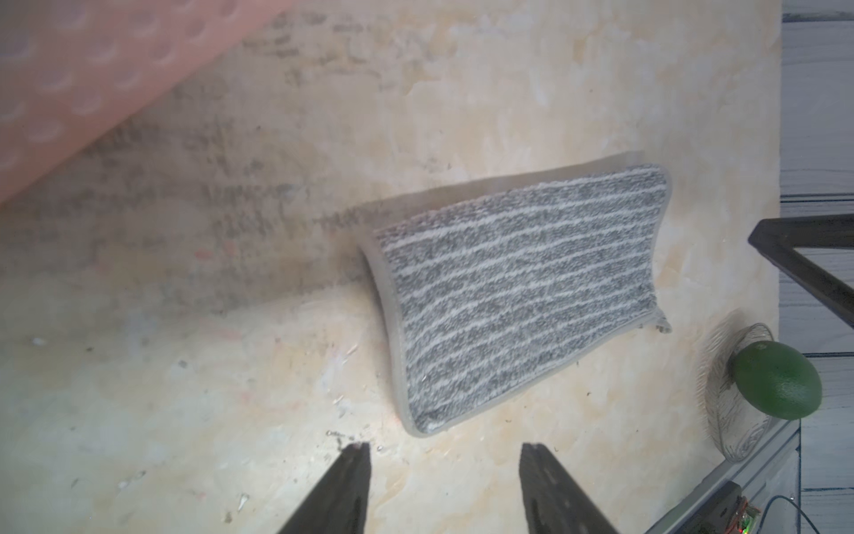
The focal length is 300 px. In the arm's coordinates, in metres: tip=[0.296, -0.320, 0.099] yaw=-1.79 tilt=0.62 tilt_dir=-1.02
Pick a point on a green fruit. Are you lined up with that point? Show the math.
Green fruit: pixel (778, 381)
Spot straight below the gripper: (366, 363)
Offset right in the picture ≈ 0.410 m
Offset up in the picture ≈ -0.067 m
Picture right, in the arm's axes = (cos(yaw), sin(yaw)) = (cos(-1.79), sin(-1.79)) = (-0.217, -0.976)
Picture up, in the arm's axes = (-sin(yaw), cos(yaw)) = (0.976, -0.217)
Move = offset right × picture right + offset up × picture up = 0.410 × (-0.217, -0.976) + (-0.067) × (0.976, -0.217) = (-0.154, -0.386) m
Target = tip + move = (0.296, -0.320) + (-0.154, -0.386) = (0.142, -0.706) m
Length of the move = √((-0.154)² + (-0.386)²) = 0.416 m
Lined up (within 0.02 m)? 0.416 ≥ 0.02, so no
